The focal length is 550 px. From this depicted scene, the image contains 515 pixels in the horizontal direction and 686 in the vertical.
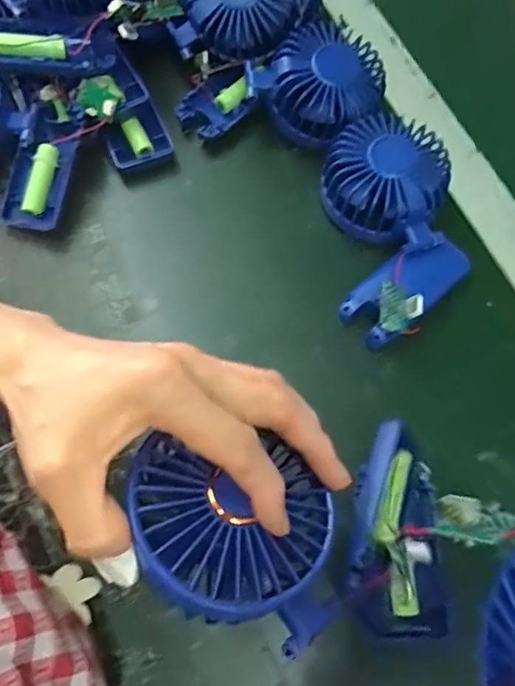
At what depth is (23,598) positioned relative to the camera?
0.710 ft

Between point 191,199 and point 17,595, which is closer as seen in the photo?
point 17,595

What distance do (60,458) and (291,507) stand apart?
0.10 meters

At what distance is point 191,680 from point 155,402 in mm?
186

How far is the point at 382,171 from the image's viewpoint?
367 mm

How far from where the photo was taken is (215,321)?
36.8cm

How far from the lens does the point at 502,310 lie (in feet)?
1.26

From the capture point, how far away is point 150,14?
40.6cm

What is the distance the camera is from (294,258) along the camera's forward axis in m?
0.40

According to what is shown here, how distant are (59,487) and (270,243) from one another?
0.25 metres

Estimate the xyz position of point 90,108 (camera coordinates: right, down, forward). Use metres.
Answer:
(-0.117, -0.164, 0.387)

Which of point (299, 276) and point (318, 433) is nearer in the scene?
point (318, 433)

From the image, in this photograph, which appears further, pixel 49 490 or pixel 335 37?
pixel 335 37

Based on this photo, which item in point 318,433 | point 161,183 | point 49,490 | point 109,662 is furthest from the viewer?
point 161,183

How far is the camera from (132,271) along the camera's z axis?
0.39 metres

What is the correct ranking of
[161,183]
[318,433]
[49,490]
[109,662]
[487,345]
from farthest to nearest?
[161,183] → [487,345] → [109,662] → [318,433] → [49,490]

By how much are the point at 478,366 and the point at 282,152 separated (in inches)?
8.47

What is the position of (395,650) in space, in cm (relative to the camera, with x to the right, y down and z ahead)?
(7.5, 16.6, 29.8)

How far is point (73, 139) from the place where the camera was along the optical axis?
15.12 inches

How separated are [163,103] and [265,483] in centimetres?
38.5

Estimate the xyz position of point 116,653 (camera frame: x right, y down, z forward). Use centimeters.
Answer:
(-7.7, 17.0, 30.2)

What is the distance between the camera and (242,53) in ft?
1.36

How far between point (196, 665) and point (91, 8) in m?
0.43
